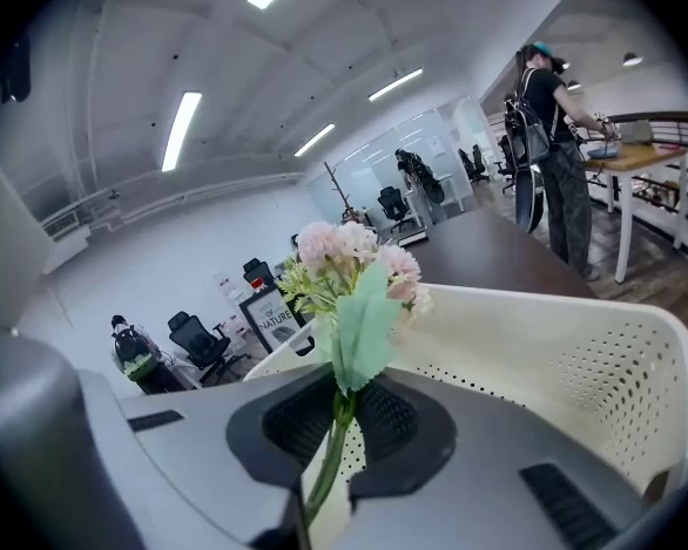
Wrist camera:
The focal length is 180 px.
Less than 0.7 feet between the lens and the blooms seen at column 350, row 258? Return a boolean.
True
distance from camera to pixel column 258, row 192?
14.0 feet.
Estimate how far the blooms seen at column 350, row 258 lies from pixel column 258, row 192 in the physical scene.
17.0 feet.
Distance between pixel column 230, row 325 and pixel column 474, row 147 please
21.8 feet.
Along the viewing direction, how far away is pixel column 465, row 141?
10.4 feet.
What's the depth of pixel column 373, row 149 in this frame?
13.4 feet.
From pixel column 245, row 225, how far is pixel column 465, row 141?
18.6 feet.
